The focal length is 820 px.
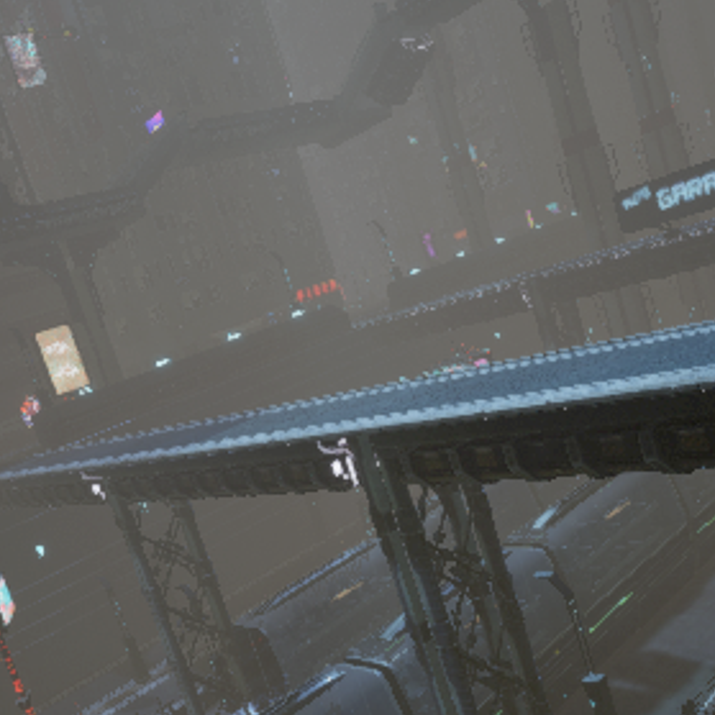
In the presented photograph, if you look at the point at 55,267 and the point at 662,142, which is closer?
the point at 55,267

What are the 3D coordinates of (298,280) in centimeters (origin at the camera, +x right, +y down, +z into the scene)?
(-533, -597, 6892)

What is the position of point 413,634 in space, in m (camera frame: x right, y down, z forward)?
(1.33, 7.09, 20.75)

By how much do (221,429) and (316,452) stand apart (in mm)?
6242

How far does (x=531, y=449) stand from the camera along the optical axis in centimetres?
1663

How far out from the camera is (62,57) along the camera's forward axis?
6063cm

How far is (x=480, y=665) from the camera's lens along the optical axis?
2070cm

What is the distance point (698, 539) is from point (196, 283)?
128 feet

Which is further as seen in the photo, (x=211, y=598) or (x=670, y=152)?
(x=670, y=152)

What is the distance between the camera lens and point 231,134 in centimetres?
5456

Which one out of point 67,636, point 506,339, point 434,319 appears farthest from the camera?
point 506,339

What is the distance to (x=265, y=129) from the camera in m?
56.8

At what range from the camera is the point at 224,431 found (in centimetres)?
2483

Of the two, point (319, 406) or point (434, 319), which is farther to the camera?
point (434, 319)

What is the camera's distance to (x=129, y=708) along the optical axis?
3496cm

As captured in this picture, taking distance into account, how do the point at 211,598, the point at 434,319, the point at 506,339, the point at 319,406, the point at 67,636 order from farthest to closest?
the point at 506,339 → the point at 434,319 → the point at 67,636 → the point at 211,598 → the point at 319,406

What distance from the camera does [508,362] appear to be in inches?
822

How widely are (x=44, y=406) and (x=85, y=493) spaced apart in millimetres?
15800

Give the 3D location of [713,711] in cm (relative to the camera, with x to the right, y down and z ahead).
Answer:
(926, 958, 2313)

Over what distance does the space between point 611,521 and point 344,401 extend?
46.2 ft

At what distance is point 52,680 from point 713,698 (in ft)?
98.6

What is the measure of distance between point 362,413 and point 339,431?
1.73 metres

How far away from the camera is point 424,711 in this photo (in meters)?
25.4
